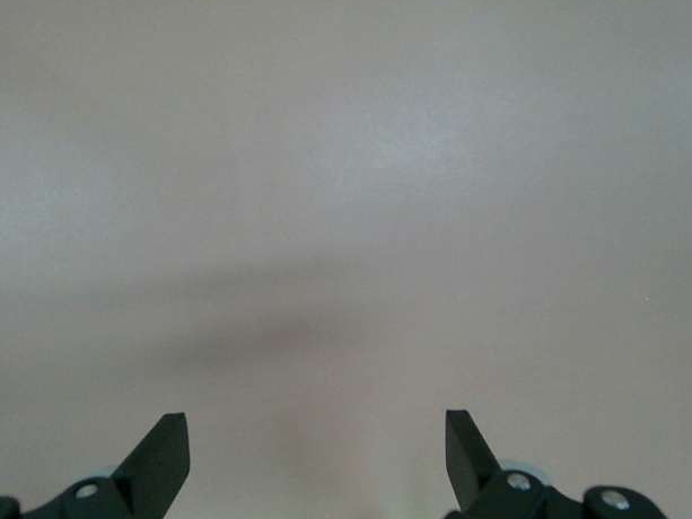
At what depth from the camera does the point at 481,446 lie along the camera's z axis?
0.123 meters

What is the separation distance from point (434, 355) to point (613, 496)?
0.556 meters

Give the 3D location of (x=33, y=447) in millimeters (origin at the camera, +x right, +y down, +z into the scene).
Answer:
(-464, 279, 642)

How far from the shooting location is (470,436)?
129 millimetres

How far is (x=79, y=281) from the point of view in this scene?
0.626 meters

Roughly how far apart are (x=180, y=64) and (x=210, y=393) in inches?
18.52

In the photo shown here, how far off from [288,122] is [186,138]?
144 millimetres

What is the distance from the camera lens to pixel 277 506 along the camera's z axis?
0.662 meters

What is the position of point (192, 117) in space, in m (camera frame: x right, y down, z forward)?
(-0.214, -0.198, 0.607)

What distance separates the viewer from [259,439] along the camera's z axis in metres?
0.652

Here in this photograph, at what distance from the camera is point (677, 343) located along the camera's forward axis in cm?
63.9

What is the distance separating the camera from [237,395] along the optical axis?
64.5 centimetres

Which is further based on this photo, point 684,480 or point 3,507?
point 684,480

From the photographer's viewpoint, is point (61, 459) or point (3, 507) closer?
point (3, 507)

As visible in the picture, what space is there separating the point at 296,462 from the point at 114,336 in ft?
1.076

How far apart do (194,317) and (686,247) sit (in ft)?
2.354

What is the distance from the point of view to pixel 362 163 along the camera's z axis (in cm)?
61.0

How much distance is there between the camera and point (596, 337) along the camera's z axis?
635mm

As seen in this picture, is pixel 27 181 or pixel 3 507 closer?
pixel 3 507

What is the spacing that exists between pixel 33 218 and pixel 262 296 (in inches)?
13.48

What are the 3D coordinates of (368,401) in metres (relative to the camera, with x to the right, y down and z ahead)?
(0.033, 0.210, 0.648)
